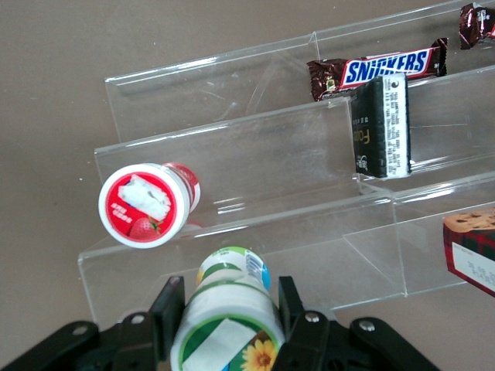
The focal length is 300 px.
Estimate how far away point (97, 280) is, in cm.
21.5
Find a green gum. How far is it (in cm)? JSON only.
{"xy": [230, 309], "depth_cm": 13.2}
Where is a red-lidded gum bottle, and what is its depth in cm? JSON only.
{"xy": [146, 204], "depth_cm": 18.6}
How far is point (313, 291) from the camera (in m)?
0.223
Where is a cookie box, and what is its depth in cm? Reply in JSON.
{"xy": [472, 247], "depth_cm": 18.2}
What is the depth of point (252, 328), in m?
0.131
